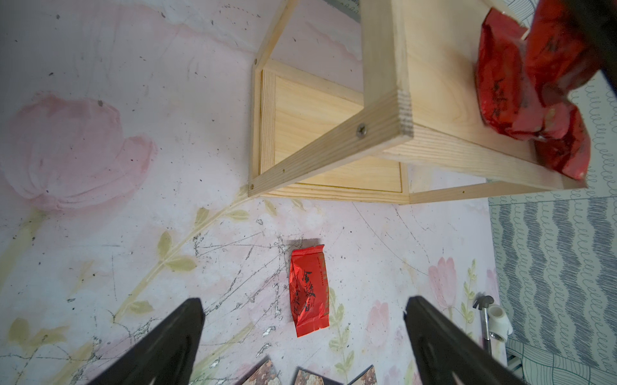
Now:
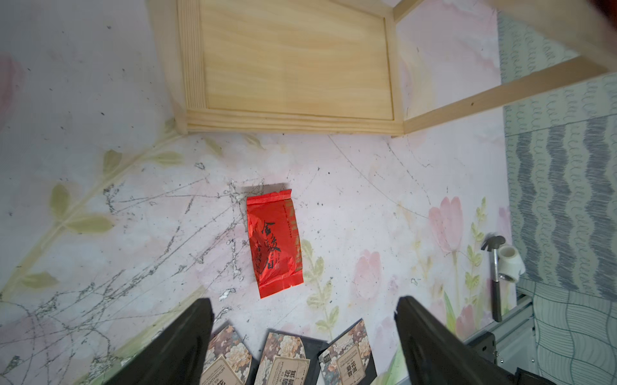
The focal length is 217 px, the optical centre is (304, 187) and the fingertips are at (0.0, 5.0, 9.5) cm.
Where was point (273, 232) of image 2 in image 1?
[310, 280]
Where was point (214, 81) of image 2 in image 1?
[279, 161]
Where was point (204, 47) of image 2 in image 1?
[275, 137]
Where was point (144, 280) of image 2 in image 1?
[211, 313]
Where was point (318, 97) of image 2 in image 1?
[348, 173]
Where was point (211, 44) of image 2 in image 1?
[280, 135]
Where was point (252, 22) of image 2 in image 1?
[307, 120]
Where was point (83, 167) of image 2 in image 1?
[183, 219]
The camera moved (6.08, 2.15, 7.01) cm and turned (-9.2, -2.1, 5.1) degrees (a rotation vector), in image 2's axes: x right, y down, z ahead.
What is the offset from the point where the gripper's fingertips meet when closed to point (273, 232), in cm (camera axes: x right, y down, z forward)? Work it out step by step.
Same point in image 1: (310, 280)
Lens distortion: small
Corrected for the turn = (310, 280) rotated by (9.2, 2.1, -5.1) degrees = (324, 240)
Disparity in x = 324 - 273 = 51 px
Pixels from centre = 324 - 304 = 20 px
Depth = (focal length × move right - pixels from centre × move ahead) / disparity = (217 × 6.08 - 20 × 7.01) / 51 = (1319.36 - 140.2) / 51 = 1179.16 / 51 = 23.1 cm
Right of the camera ≈ -3.3 cm
Down from the camera ≈ 4.5 cm
From the fingertips = (right, down, depth) - fingertips = (-3.3, 4.5, 23.1) - (0.0, 5.0, 9.5) = (-3.3, -0.5, 13.6) cm
Between the fingers? no
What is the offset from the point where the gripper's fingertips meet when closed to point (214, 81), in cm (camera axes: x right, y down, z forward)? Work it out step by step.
Same point in image 1: (279, 161)
Lens distortion: small
Corrected for the turn = (279, 161) rotated by (9.2, 2.1, -5.1) degrees = (283, 127)
Disparity in x = 283 - 214 = 69 px
Pixels from centre = 283 - 304 = -21 px
Depth = (focal length × move right - pixels from centre × move ahead) / disparity = (217 × 6.08 - (-21) × 7.01) / 69 = (1319.36 - (-147.21)) / 69 = 1466.57 / 69 = 21.3 cm
Right of the camera ≈ -8.9 cm
Down from the camera ≈ -9.8 cm
From the fingertips = (right, down, depth) - fingertips = (-8.9, -9.8, 21.3) - (0.0, 5.0, 9.5) = (-8.9, -14.8, 11.8) cm
Between the fingers? no
